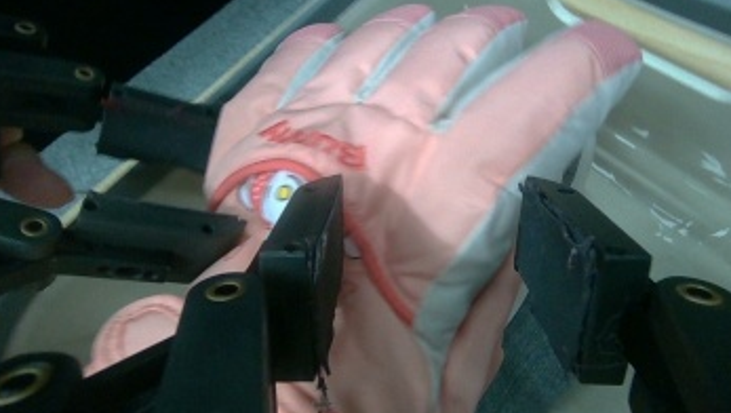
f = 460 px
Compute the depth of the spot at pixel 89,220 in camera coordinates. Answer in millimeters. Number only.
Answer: 110
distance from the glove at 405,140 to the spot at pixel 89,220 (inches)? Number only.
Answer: 3.0
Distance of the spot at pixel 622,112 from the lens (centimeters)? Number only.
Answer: 19.4
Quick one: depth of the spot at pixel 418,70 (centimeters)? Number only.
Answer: 11.6
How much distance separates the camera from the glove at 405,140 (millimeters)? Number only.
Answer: 102
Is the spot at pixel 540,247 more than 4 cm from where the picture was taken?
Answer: Yes.
